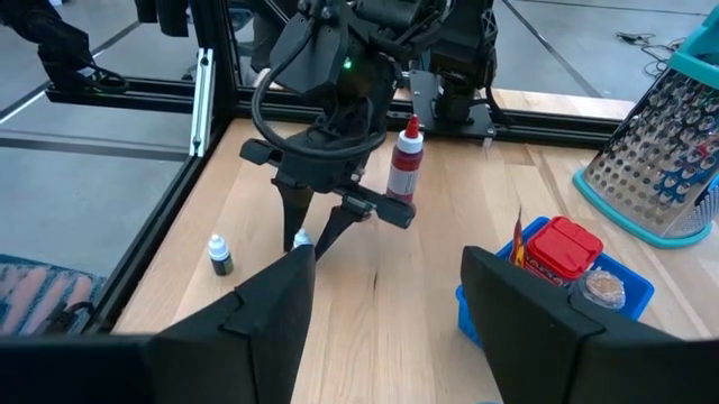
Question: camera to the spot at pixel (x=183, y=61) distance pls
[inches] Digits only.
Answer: 108.4

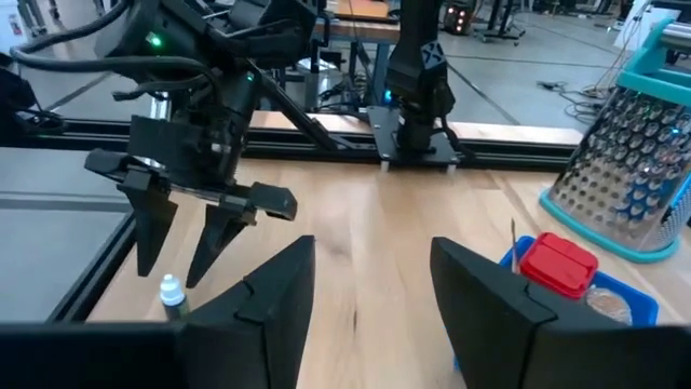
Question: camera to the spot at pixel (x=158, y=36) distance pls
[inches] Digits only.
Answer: 10.4

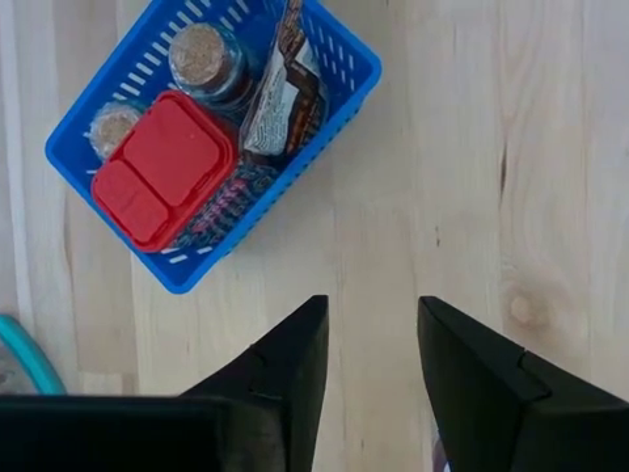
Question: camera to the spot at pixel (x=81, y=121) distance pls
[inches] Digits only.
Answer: 9.1

